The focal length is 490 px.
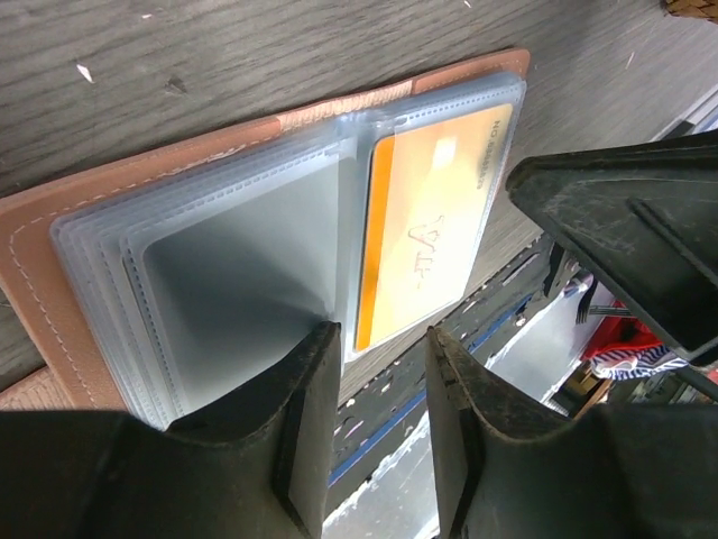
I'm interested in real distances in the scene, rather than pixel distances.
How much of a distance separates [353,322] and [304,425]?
7.3cm

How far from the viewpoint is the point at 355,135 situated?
11.4 centimetres

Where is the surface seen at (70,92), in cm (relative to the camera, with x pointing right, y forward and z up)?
(-4.6, 8.0, 2.8)

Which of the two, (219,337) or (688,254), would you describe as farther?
(688,254)

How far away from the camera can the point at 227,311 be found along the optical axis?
0.114 meters

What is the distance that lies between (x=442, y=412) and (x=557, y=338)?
1.553ft

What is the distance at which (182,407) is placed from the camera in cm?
12.2

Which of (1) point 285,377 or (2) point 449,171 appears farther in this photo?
(2) point 449,171

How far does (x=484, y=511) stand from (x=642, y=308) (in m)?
0.122

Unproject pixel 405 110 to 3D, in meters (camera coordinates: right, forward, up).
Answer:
(0.012, 0.124, 0.041)

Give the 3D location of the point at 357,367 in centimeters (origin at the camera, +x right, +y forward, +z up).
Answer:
(0.0, 21.5, -4.3)

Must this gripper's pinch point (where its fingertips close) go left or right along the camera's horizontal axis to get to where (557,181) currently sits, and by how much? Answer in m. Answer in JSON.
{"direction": "right", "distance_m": 0.053}

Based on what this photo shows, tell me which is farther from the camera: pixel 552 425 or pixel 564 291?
pixel 564 291

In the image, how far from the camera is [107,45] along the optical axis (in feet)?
0.262

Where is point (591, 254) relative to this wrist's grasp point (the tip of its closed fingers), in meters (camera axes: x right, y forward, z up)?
(0.069, 0.004, 0.024)

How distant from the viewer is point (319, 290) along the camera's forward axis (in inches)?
5.31

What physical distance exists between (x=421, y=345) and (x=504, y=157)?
0.402 ft

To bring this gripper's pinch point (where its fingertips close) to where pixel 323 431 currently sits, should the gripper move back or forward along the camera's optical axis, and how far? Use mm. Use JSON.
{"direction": "back", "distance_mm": 37}

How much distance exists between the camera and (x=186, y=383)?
0.387ft

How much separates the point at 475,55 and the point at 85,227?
119mm

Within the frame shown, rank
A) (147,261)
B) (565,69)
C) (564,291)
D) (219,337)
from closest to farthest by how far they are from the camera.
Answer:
1. (147,261)
2. (219,337)
3. (565,69)
4. (564,291)

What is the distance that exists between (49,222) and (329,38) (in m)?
0.067

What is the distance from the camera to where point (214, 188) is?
0.094 m

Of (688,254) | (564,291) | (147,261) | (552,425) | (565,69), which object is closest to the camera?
(552,425)

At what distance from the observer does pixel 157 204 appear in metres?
0.089

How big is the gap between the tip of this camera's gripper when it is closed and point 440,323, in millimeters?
114

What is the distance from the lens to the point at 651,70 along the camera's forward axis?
267mm
